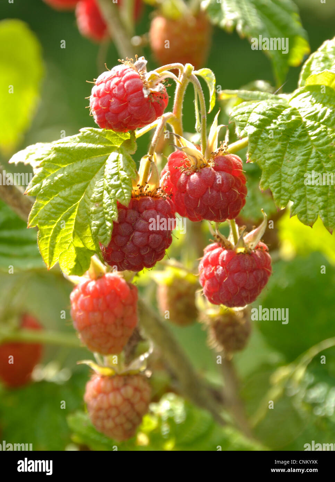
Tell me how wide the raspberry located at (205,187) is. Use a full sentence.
The raspberry located at (205,187) measures 19mm across.
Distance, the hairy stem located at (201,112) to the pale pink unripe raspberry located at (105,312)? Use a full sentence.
A string stretched from the hairy stem located at (201,112) to the pale pink unripe raspberry located at (105,312) would measure 56mm.
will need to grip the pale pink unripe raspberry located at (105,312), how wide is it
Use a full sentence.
The real width of the pale pink unripe raspberry located at (105,312) is roughly 16mm.
